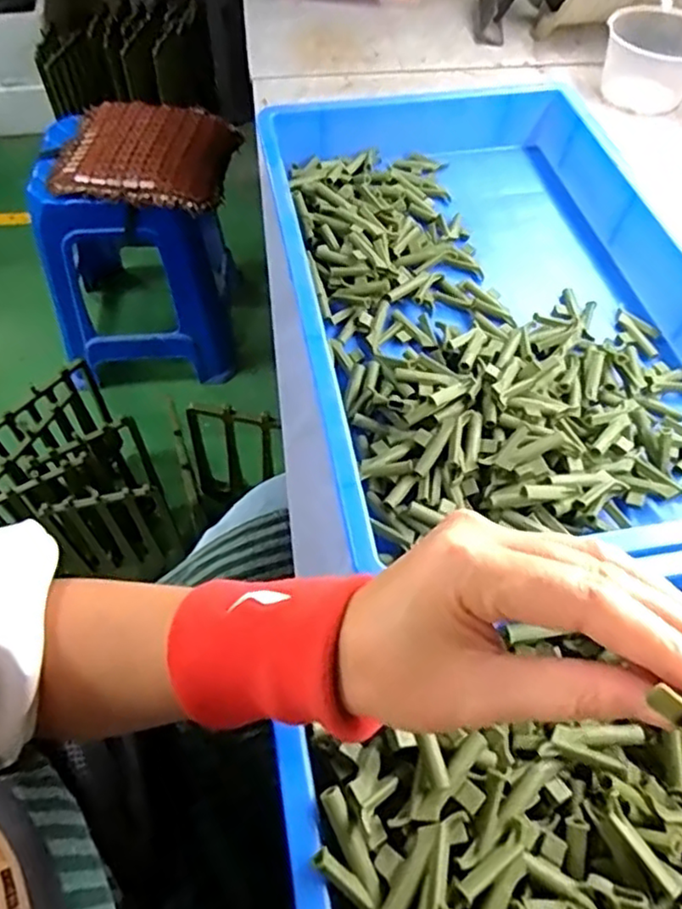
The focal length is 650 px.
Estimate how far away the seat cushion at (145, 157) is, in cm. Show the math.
Opposite edges: (59, 152), (226, 173)
Real size ≈ 31.6 cm
Size in the image = √((226 - 59)² + (173 - 152)²) = 168 px
Depth = focal length · real size / size in the image = 650 · 31.6 / 168 = 122.3 cm
